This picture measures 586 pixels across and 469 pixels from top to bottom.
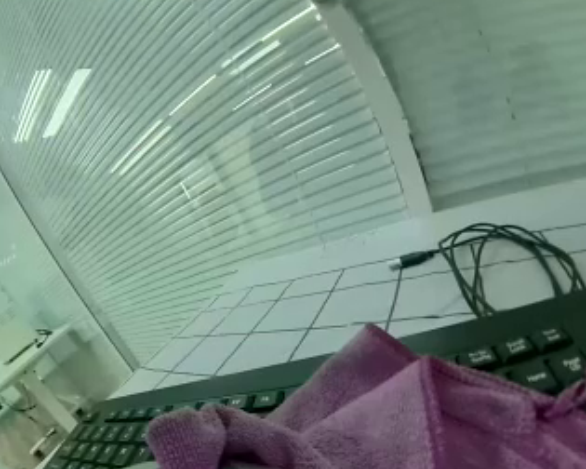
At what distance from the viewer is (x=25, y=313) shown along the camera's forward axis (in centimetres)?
121.8

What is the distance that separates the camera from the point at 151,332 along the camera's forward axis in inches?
32.18

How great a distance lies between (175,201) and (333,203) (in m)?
0.332

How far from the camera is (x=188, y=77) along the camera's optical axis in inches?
19.35

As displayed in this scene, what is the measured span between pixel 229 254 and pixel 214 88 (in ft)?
1.060

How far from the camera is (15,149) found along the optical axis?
0.685m

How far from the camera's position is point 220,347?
0.915ft

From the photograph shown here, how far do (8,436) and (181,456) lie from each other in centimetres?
344.5

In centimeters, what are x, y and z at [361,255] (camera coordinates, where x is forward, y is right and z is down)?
(37.2, 8.6, 2.5)

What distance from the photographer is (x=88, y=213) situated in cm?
69.3

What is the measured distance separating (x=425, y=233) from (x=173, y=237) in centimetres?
51.6

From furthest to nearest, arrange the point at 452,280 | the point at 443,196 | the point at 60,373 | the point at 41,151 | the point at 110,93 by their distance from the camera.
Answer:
the point at 60,373
the point at 41,151
the point at 110,93
the point at 443,196
the point at 452,280

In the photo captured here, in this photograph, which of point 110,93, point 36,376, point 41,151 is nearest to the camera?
point 110,93

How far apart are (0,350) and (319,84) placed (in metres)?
1.783

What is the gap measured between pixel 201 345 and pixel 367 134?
1.262ft

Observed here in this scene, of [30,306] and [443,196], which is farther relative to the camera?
[30,306]

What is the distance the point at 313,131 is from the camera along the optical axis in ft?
1.563

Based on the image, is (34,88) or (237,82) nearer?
(237,82)

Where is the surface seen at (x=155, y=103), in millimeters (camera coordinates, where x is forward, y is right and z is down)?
(525, -250, -278)

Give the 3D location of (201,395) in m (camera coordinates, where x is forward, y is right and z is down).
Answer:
(0.164, -0.058, 0.109)

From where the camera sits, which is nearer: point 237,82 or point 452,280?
point 452,280

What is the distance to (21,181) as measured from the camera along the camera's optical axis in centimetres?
73.7

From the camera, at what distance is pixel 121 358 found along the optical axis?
3.035ft
